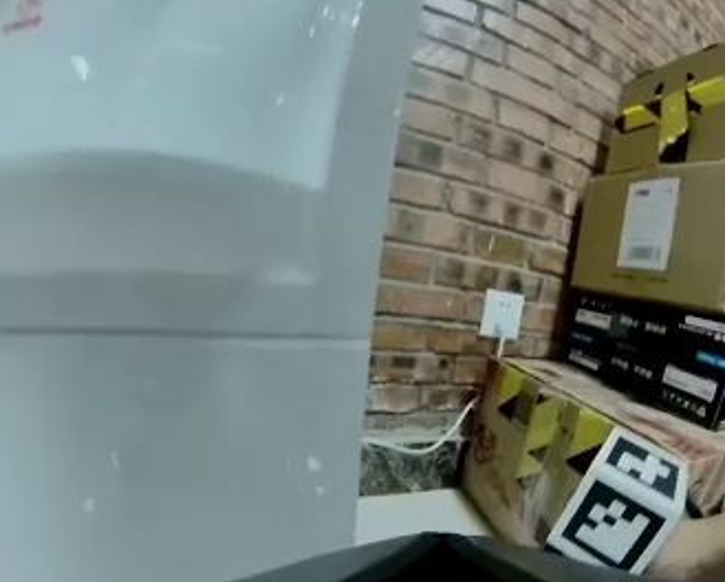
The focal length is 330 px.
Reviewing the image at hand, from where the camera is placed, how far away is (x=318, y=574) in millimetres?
62

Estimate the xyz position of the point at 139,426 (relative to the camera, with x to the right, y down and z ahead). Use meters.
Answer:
(-0.110, 0.058, 0.142)

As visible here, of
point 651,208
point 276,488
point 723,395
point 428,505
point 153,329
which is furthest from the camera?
point 428,505

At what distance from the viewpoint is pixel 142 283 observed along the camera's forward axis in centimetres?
11.9

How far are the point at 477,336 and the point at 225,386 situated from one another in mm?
535

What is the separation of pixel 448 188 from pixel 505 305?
9.53 inches

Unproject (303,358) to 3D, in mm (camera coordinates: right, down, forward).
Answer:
(-26, 28, 141)

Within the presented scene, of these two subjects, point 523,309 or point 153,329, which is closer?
point 153,329

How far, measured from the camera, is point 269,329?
0.133 meters

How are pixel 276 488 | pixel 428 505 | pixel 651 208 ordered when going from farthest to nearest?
pixel 428 505 > pixel 651 208 > pixel 276 488

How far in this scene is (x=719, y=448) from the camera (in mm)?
210

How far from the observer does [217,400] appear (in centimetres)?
14.5

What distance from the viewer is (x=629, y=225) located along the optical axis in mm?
466

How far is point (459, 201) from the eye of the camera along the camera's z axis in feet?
1.871

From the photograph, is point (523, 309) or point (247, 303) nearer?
point (247, 303)

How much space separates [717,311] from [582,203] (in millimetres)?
373

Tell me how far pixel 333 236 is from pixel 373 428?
52.8cm

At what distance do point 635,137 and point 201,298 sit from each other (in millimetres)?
725

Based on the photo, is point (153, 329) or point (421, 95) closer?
point (153, 329)

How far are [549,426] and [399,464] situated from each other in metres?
0.313

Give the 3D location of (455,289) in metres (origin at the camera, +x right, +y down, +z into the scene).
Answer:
(0.164, -0.005, 0.585)

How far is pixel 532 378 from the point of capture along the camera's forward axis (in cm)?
45.0

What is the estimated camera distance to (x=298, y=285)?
134 millimetres
